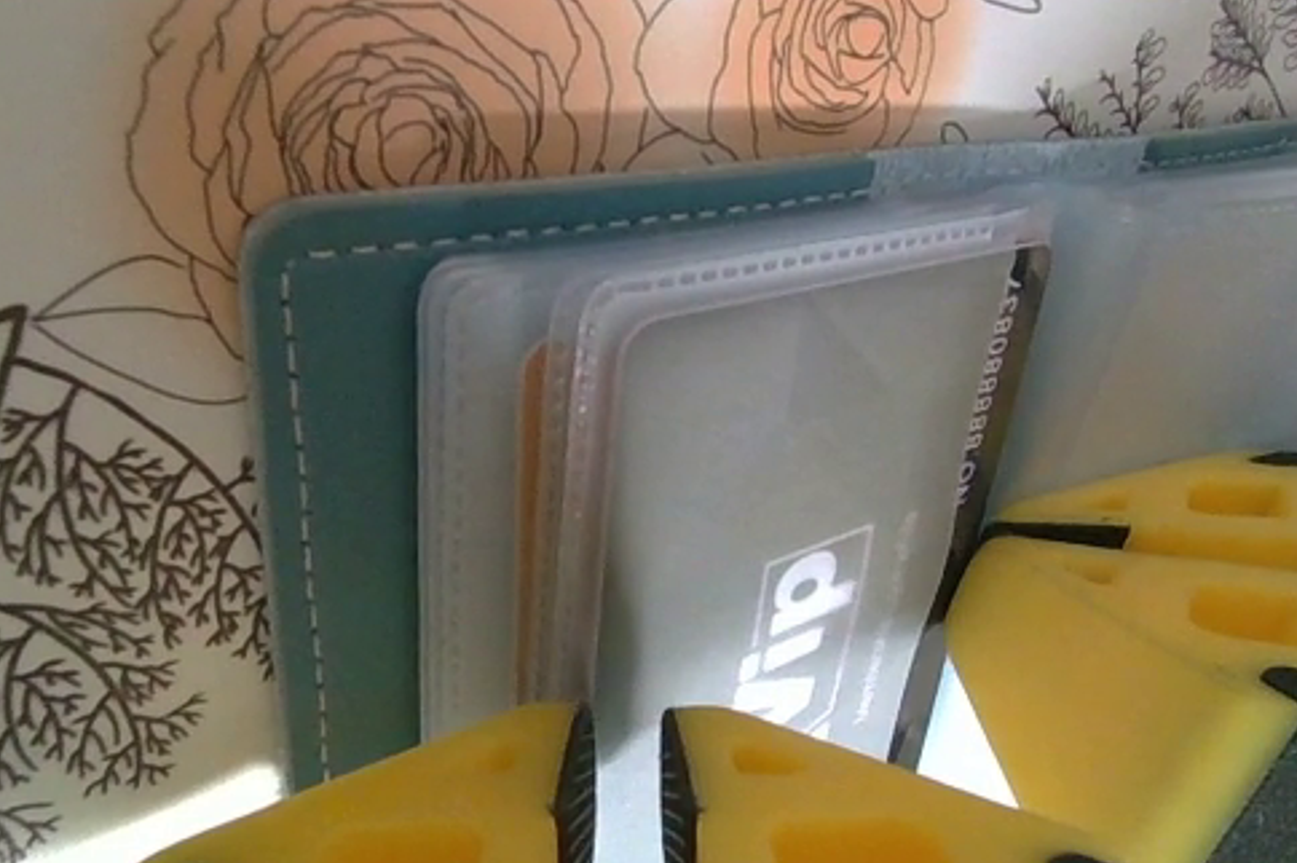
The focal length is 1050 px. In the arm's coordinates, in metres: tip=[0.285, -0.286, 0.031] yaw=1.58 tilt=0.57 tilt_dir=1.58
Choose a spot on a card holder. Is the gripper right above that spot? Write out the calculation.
Card holder: at (349, 502)
Spot straight below the gripper: (615, 735)
Offset right in the picture ≈ -0.019 m
Offset up in the picture ≈ 0.026 m
Picture right, in the arm's axes = (cos(yaw), sin(yaw)) = (cos(1.58), sin(1.58)) = (-0.009, 1.000)
Picture up, in the arm's axes = (-sin(yaw), cos(yaw)) = (-1.000, -0.009)
Move = offset right · picture right + offset up · picture up = -0.019 · (-0.009, 1.000) + 0.026 · (-1.000, -0.009) = (-0.026, -0.019) m
Target = tip + move = (0.285, -0.286) + (-0.026, -0.019) = (0.259, -0.305) m
Distance to move = √((-0.026)² + (-0.019)²) = 0.032 m
Lined up (within 0.02 m)? 0.032 ≥ 0.02, so no
